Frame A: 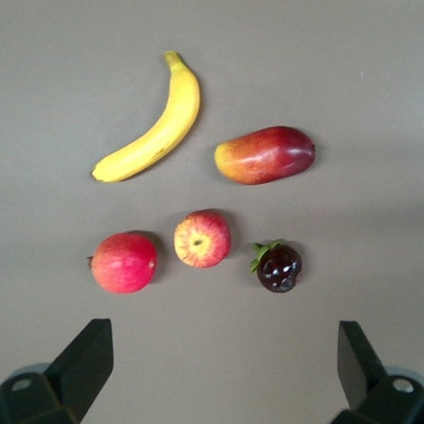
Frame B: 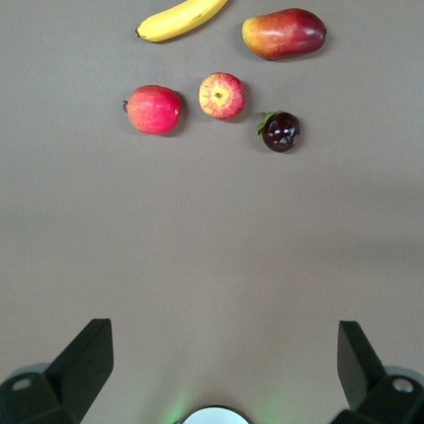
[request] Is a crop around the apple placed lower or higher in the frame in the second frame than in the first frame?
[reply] Higher.
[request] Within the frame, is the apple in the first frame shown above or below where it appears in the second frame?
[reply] Below.
